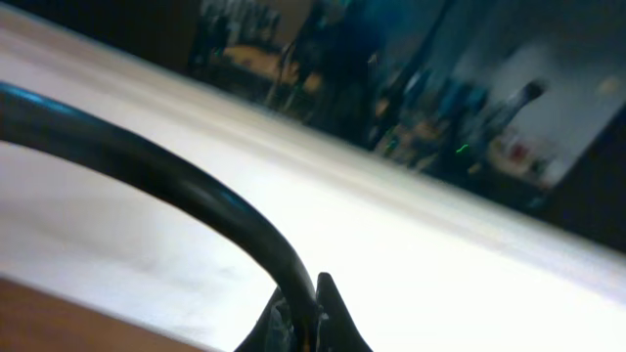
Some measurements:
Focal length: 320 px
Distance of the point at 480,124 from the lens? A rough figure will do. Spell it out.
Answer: Forty-five inches.
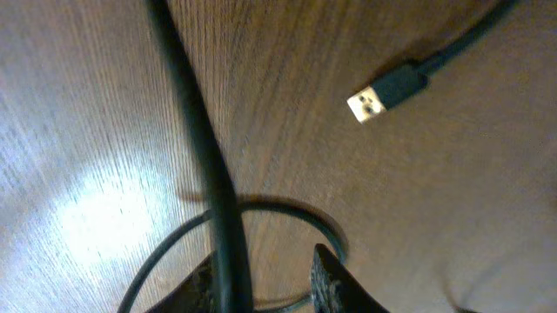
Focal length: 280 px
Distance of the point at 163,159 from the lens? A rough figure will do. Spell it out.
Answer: Six inches.
